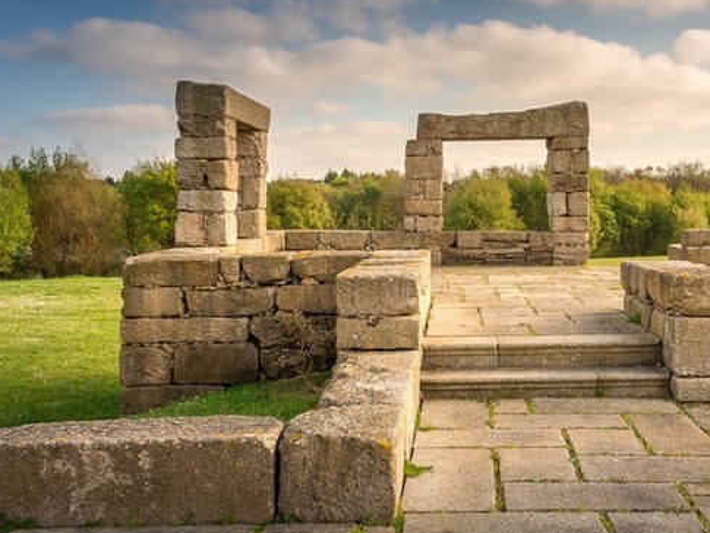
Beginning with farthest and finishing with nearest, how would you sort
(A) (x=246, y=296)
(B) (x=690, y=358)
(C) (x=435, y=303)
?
(C) (x=435, y=303)
(A) (x=246, y=296)
(B) (x=690, y=358)

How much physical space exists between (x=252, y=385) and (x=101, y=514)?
3131mm

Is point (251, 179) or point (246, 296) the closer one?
point (246, 296)

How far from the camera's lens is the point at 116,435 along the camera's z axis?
3466mm

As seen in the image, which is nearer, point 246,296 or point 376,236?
point 246,296

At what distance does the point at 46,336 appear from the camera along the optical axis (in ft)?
43.9

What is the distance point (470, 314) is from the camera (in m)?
7.10

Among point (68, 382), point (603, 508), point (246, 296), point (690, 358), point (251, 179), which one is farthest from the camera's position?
point (251, 179)

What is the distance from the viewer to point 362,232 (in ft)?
44.4

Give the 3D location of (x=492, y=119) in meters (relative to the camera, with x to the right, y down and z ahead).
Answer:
(2.43, -2.59, 12.43)

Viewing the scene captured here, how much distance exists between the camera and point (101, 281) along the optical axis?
2377cm

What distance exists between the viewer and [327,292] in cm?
655

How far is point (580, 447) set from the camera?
405 centimetres

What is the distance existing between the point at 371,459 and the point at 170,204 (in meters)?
27.7

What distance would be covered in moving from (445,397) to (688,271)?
81.8 inches

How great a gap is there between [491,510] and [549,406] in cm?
180

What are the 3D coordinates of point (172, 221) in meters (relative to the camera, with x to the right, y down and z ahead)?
(-7.05, -1.77, 29.67)

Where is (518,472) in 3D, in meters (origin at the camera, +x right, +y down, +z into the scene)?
(0.86, 1.08, 3.72)

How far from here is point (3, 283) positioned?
25236 millimetres

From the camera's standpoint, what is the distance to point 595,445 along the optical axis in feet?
13.3

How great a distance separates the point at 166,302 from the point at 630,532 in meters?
4.82

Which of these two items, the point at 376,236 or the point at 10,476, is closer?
the point at 10,476

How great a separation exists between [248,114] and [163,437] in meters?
8.29
